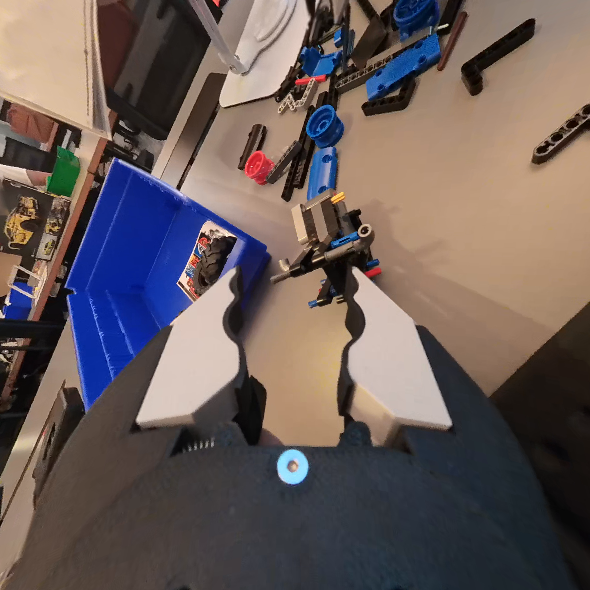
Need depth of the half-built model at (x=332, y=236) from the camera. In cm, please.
The depth is 15.6 cm.
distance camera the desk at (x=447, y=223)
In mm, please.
Approximately 164 mm.
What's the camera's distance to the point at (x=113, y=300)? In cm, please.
I'd say 38.5 cm.
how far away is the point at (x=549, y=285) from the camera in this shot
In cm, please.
Roughly 12.9 cm.
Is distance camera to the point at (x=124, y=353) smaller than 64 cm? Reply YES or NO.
YES
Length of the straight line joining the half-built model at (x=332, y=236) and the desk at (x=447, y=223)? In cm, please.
Close to 7.8 cm.
